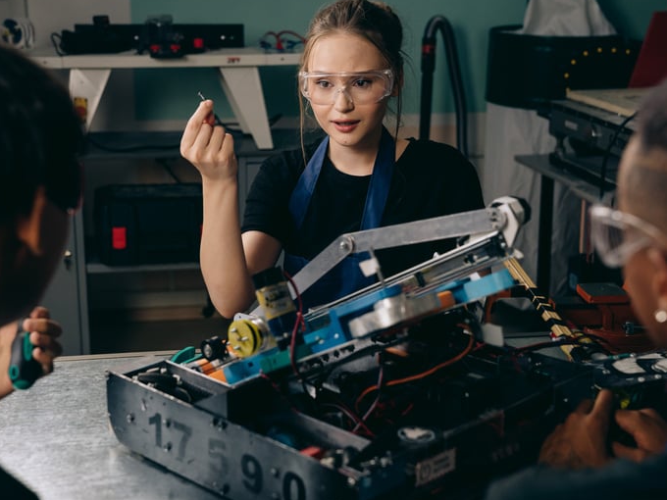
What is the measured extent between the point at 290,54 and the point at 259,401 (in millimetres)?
2660

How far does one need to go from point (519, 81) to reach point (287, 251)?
201 cm

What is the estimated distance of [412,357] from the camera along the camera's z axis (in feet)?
4.54

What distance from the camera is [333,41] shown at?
1.90m

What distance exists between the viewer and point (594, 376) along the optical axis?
4.64 feet

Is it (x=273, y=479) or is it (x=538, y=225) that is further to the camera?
(x=538, y=225)

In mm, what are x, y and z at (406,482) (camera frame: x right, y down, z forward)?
(88, 279, 1107)

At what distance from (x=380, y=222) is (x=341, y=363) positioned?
0.64m

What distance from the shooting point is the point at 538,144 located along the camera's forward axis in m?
4.06

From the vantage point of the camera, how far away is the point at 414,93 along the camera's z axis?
4329 millimetres

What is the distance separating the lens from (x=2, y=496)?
83 centimetres

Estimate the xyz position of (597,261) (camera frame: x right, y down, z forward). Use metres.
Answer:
(0.84, 0.04, 2.93)

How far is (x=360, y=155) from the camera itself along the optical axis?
2.02 metres

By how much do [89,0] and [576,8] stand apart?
2.11 meters

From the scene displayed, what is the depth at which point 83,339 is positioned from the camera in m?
3.79

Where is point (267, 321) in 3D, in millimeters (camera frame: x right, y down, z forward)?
(-91, 98, 1269)

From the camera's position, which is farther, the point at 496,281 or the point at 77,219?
the point at 77,219

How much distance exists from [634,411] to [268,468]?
516mm

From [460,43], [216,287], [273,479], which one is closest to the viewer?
[273,479]

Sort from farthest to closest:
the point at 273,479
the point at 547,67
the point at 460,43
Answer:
the point at 460,43, the point at 547,67, the point at 273,479

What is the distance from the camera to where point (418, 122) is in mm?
4365

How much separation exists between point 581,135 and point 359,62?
4.86 ft

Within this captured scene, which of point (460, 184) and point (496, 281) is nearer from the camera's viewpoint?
point (496, 281)
